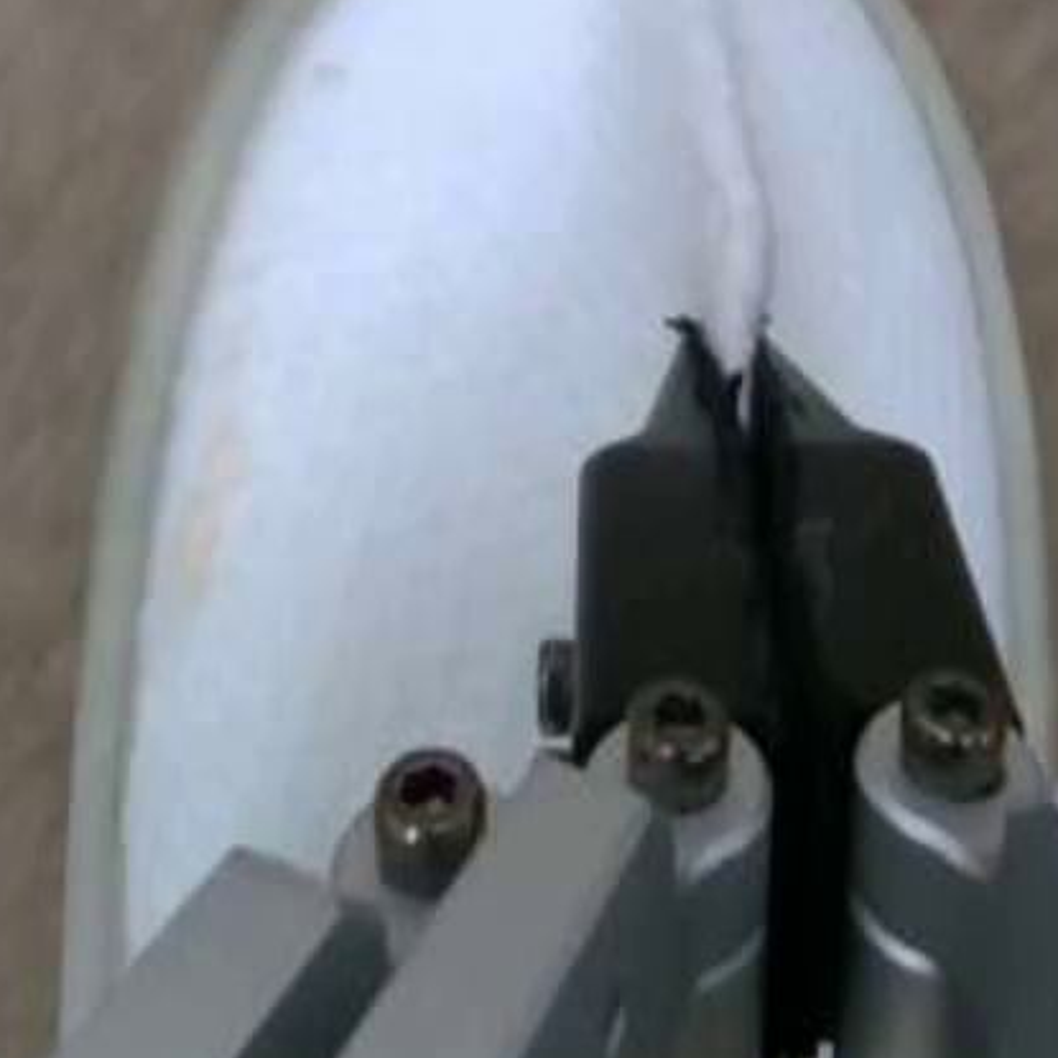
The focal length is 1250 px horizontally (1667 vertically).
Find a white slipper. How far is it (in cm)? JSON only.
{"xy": [493, 261], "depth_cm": 15.7}
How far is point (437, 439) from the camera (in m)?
0.152
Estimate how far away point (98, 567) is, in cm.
15.2
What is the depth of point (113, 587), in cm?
15.2
